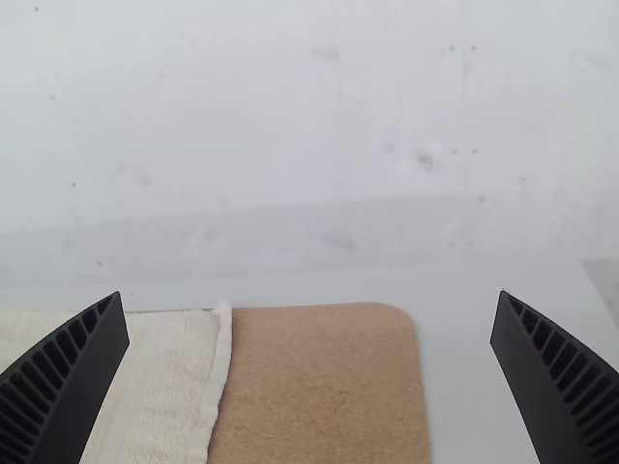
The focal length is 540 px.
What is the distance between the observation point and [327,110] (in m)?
0.70

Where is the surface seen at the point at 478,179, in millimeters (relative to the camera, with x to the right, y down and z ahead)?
(233, -93, 737)

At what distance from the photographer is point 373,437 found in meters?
0.33

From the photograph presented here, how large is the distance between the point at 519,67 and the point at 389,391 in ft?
1.64

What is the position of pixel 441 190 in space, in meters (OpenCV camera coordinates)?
(0.180, -0.077, 0.752)

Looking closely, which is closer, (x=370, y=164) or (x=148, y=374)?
(x=148, y=374)

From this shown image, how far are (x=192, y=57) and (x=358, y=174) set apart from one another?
0.29 meters

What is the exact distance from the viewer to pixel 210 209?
2.612 ft

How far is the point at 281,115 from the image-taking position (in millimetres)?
707

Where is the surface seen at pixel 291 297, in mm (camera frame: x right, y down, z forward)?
(-22, 48, 476)

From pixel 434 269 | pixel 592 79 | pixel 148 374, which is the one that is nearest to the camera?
pixel 148 374

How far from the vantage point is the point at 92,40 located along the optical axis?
64.9cm

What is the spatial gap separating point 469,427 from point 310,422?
108 mm

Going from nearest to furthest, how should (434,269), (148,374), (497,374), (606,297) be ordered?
(497,374) < (148,374) < (434,269) < (606,297)

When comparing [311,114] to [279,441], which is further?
[311,114]

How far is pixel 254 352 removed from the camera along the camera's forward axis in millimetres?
413

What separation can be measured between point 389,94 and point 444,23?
0.13 metres

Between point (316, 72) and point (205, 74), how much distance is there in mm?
151

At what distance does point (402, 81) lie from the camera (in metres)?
0.67

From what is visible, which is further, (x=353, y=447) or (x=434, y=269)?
(x=434, y=269)

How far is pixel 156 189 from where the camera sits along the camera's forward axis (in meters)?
0.78

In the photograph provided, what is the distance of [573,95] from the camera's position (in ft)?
2.14

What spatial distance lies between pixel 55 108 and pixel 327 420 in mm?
638
